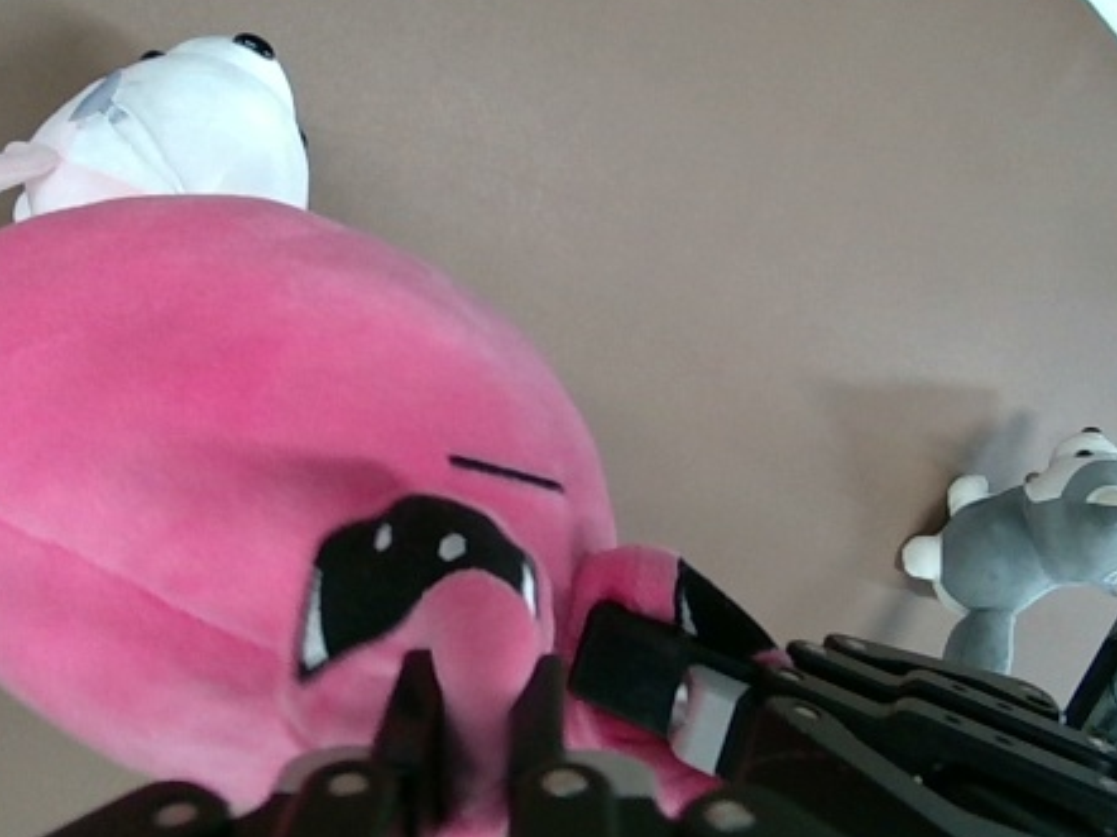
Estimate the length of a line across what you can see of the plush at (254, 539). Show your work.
True size ≈ 12.4 cm
Endpoints: (41, 713), (514, 329)
Apparent size = √((514 - 41)² + (713 - 329)²) = 609 px
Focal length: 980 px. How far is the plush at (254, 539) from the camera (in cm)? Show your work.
Distance from the camera = focal length × true size / apparent size = 980 × 12.4 / 609 = 20.0 cm
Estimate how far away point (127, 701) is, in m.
0.182
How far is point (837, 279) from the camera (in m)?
0.739
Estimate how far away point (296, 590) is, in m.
0.182
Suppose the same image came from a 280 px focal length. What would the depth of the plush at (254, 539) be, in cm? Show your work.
Distance from the camera = focal length × true size / apparent size = 280 × 12.4 / 609 = 5.7 cm
